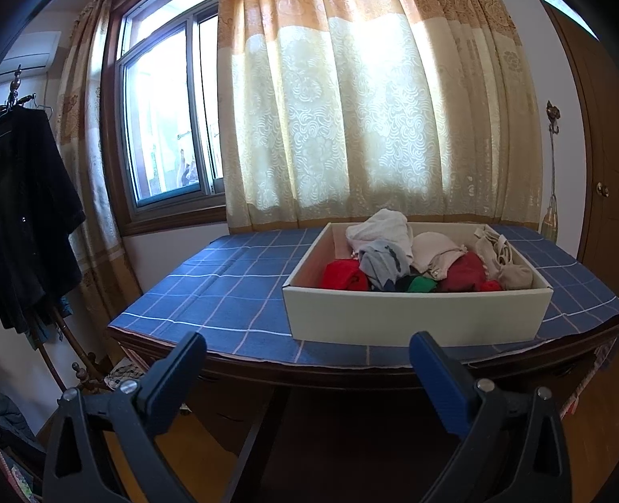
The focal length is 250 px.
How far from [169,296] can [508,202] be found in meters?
1.033

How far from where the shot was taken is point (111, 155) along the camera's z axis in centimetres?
93.7

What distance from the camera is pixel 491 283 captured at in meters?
0.278

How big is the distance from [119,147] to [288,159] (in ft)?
3.395

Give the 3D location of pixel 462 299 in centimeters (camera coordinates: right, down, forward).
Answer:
(17.2, 5.2, 23.3)

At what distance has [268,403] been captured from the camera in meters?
0.298

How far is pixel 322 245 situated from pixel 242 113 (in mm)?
552

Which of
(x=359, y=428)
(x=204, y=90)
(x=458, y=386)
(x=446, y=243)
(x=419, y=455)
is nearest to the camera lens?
(x=458, y=386)

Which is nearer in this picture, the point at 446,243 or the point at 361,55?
the point at 446,243

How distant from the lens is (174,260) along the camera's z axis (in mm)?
1052

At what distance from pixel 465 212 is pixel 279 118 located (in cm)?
66.0

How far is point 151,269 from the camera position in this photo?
112.6 cm

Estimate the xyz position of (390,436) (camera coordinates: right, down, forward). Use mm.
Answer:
(126, 281, 282)

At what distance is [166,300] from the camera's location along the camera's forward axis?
463 millimetres

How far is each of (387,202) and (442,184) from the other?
0.633 ft

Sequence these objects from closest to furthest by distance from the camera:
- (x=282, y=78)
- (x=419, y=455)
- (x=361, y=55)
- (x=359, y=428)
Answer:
(x=419, y=455) → (x=359, y=428) → (x=361, y=55) → (x=282, y=78)

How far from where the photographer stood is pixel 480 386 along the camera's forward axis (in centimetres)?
5.9

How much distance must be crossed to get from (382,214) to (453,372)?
1.271 ft

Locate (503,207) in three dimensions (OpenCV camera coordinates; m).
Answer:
(0.656, -0.159, 0.633)

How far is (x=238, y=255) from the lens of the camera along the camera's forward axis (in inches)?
25.88

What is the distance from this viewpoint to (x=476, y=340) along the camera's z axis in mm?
248

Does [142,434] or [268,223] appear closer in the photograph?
[142,434]

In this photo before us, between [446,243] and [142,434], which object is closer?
[142,434]
